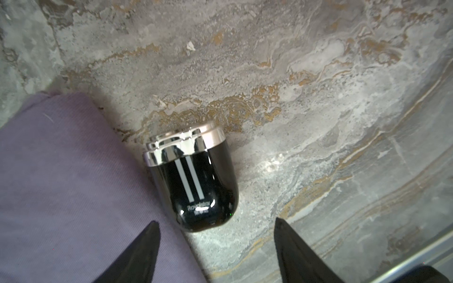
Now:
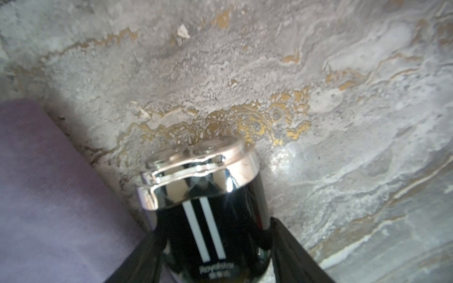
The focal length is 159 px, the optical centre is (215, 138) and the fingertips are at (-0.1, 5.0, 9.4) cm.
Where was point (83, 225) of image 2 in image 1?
[119, 181]
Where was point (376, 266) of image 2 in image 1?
[335, 216]
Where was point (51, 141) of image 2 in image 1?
[99, 121]
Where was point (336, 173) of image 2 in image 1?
[301, 145]
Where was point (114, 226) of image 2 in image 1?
[140, 185]
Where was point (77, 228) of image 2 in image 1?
[115, 183]
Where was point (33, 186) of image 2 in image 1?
[90, 150]
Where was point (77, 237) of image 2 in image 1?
[115, 191]
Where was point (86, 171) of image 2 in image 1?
[120, 145]
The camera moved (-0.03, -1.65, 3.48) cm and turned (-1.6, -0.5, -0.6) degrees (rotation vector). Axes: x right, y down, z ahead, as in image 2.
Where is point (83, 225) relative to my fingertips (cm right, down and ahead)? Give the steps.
In image 1: (119, 181)
Lens distortion: small
Corrected for the turn = (119, 181) rotated by (1.6, 0.5, 0.6) degrees = (121, 175)
Disparity in y = 175 − 225 = -50 px
Pixels from centre = 175 − 138 = 37 px
Depth = (focal length × move down − pixels from centre × move ahead) ÷ disparity = (159 × (-1.65) − 37 × 3.48) ÷ (-50) = (-262.35 − 128.76) ÷ (-50) = -391.11 ÷ (-50) = 7.8 cm
Right of the camera ≈ -6.5 cm
Down from the camera ≈ 4.0 cm
From the fingertips = (right, down, depth) − fingertips = (-6.5, 4.0, 7.8) − (-0.1, 5.0, 9.4) = (-6.4, -1.0, -1.6) cm
Is that point where the fingertips would close? no
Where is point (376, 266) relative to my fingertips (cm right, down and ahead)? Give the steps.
In image 1: (335, 216)
Lens distortion: small
Corrected for the turn = (335, 216) rotated by (1.6, 0.5, 0.6) degrees = (335, 212)
Disparity in y = 212 − 266 = -54 px
Pixels from centre = 212 − 138 = 74 px
Depth = (focal length × move down − pixels from centre × move ahead) ÷ disparity = (159 × (-1.65) − 74 × 3.48) ÷ (-54) = (-262.35 − 257.52) ÷ (-54) = -519.87 ÷ (-54) = 9.6 cm
Right of the camera ≈ 9.8 cm
Down from the camera ≈ 7.3 cm
From the fingertips = (right, down, depth) − fingertips = (9.8, 7.3, 9.6) − (-0.1, 5.0, 9.4) = (9.9, 2.3, 0.2) cm
Is that point where the fingertips would close? no
